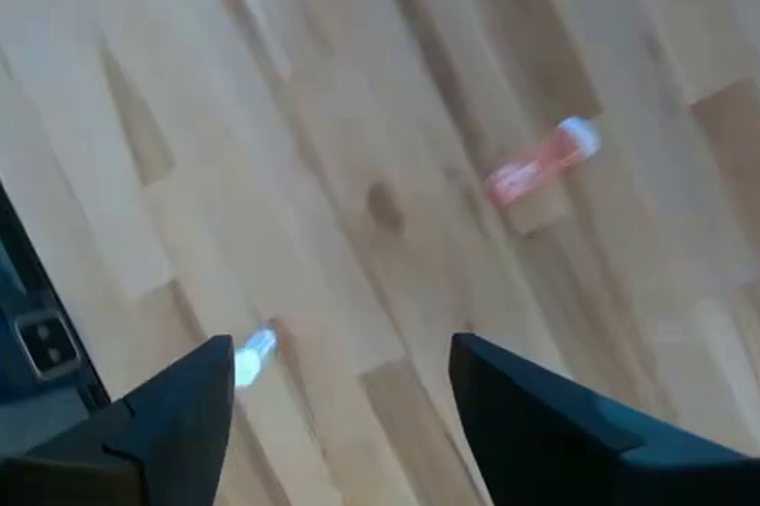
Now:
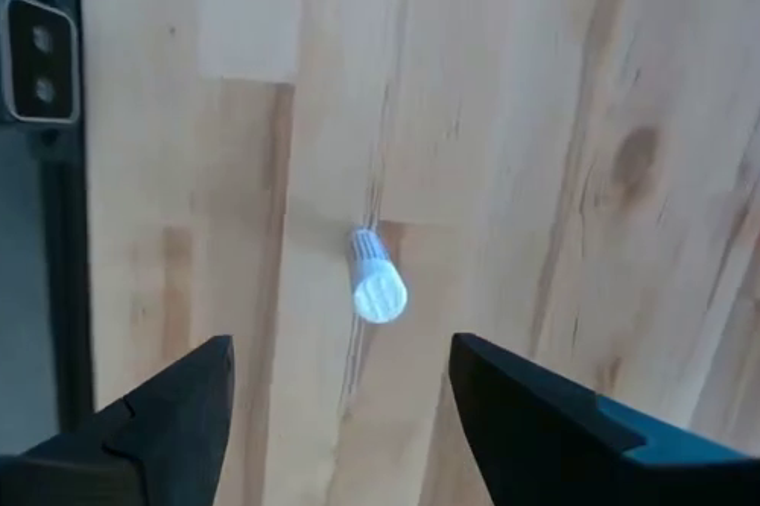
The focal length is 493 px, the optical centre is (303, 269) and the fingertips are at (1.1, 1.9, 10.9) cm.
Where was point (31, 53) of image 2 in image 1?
[39, 342]
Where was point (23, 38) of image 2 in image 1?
[31, 337]
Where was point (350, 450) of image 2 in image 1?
[342, 474]
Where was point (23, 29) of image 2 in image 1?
[31, 333]
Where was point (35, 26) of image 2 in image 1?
[38, 327]
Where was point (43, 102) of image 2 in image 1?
[54, 360]
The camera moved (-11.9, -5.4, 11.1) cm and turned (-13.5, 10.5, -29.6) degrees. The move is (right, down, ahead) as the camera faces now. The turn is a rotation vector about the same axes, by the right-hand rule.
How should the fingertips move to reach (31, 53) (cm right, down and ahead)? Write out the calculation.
In image 1: (39, 342)
Lens distortion: small
Corrected for the turn = (39, 342) rotated by (13.5, -10.5, 29.6) degrees = (-68, 44)
Disparity in x = -68 - 31 = -99 px
Pixels from centre = -68 - 303 = -371 px
Depth = (focal length * move right - pixels from centre * move ahead) / disparity = (493 * (-11.9) - (-371) * 11.1) / (-99) = (-5866.7 - (-4118.1)) / (-99) = -1748.6 / (-99) = 17.7 cm
Right of the camera ~ -9.9 cm
Down from the camera ~ -7.9 cm
From the fingertips = (right, down, depth) - fingertips = (-9.9, -7.9, 17.7) - (1.1, 1.9, 10.9) = (-11.0, -9.8, 6.8) cm
Would closing now pinch that exact spot? no
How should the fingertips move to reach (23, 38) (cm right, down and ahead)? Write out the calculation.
In image 1: (31, 337)
Lens distortion: small
Corrected for the turn = (31, 337) rotated by (13.5, -10.5, 29.6) degrees = (-75, 33)
Disparity in x = -75 - 23 = -98 px
Pixels from centre = -75 - 303 = -378 px
Depth = (focal length * move right - pixels from centre * move ahead) / disparity = (493 * (-11.9) - (-378) * 11.1) / (-98) = (-5866.7 - (-4195.8)) / (-98) = -1670.9 / (-98) = 17.1 cm
Right of the camera ~ -9.9 cm
Down from the camera ~ -8.1 cm
From the fingertips = (right, down, depth) - fingertips = (-9.9, -8.1, 17.1) - (1.1, 1.9, 10.9) = (-11.0, -10.0, 6.2) cm
Would closing now pinch that exact spot? no
